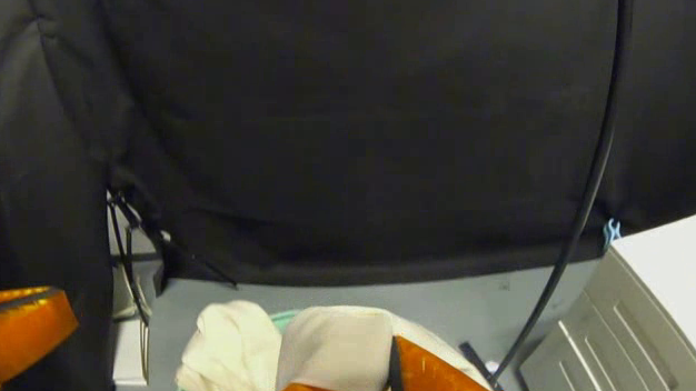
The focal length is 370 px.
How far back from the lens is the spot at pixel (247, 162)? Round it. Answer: about 0.89 meters
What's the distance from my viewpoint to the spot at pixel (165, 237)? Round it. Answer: about 1.04 meters
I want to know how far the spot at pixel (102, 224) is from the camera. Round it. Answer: about 0.82 meters
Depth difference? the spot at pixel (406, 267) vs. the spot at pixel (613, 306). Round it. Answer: about 0.71 meters
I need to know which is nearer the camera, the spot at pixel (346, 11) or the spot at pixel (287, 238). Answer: the spot at pixel (346, 11)
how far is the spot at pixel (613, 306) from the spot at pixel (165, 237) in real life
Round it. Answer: about 1.21 meters
